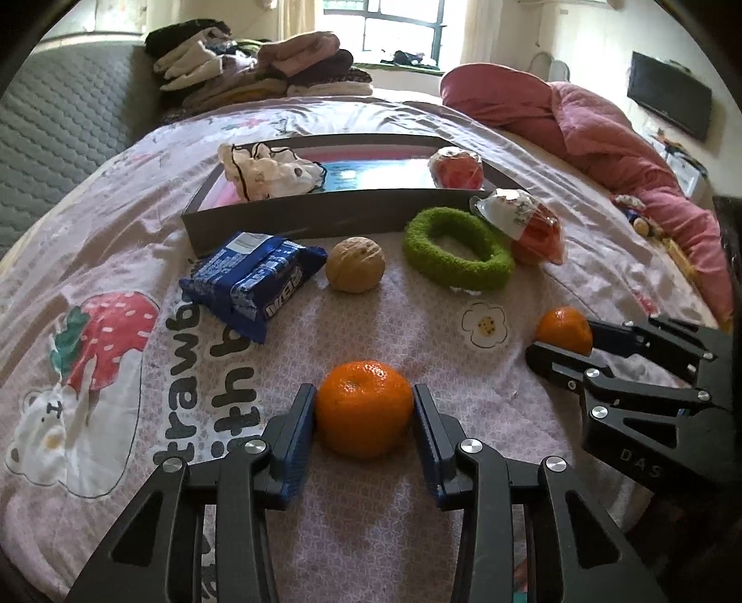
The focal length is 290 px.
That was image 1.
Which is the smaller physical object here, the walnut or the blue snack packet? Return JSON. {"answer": "walnut"}
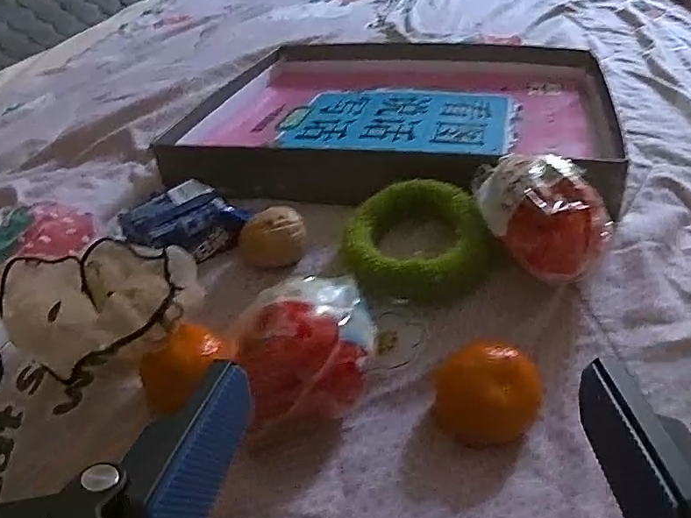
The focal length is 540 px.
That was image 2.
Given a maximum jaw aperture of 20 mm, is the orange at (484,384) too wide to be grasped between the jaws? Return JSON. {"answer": true}
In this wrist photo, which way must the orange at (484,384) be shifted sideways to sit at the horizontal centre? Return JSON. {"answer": "left"}
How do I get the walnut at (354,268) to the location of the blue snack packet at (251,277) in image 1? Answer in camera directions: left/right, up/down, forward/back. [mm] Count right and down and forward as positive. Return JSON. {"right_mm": -51, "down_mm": 6, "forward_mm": -17}
